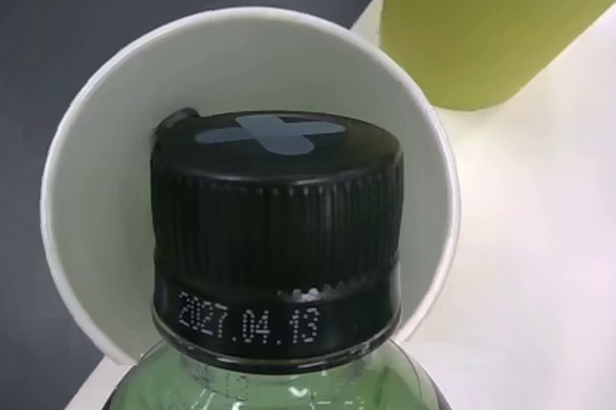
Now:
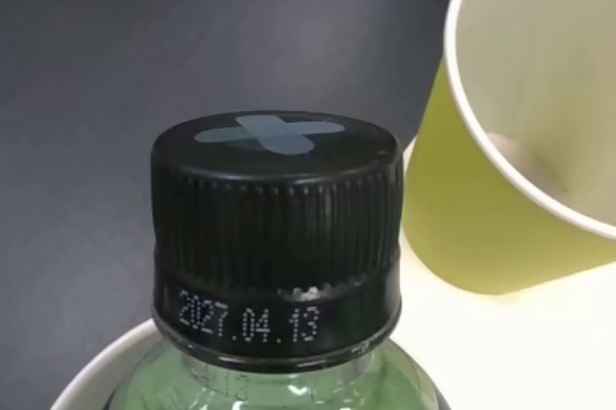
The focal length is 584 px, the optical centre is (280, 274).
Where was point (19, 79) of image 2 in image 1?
[10, 5]
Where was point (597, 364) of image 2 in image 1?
[566, 169]
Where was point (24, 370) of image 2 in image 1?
[33, 283]
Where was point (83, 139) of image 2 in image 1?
[76, 61]
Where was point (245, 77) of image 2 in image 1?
out of view
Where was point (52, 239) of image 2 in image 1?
hidden
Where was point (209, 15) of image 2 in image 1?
out of view
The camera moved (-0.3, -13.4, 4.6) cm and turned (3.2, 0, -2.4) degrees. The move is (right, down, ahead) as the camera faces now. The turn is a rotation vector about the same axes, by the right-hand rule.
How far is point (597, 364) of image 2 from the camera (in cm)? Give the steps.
Same point in image 1: (566, 169)
Lens distortion: small
Corrected for the turn = (566, 169) rotated by (-3.2, 0, 2.4) degrees = (567, 214)
Parallax in y = 214 - 364 = -150 px
Pixels from centre = 214 - 274 = -60 px
Depth = (focal length * move down - pixels from centre * move ahead) / parallax = (584 * (-13.4) - (-60) * 4.6) / (-150) = (-7825.6 - (-276)) / (-150) = -7549.6 / (-150) = 50.3 cm
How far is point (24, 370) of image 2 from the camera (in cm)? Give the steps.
Same point in image 1: (33, 283)
Lens distortion: small
Corrected for the turn = (33, 283) rotated by (-3.2, 0, 2.4) degrees = (32, 305)
Parallax in y = 305 - 370 = -65 px
Pixels from centre = 305 - 274 = 31 px
Depth = (focal length * move down - pixels from centre * move ahead) / parallax = (584 * (-13.4) - 31 * 4.6) / (-65) = (-7825.6 - 142.6) / (-65) = -7968.2 / (-65) = 122.6 cm
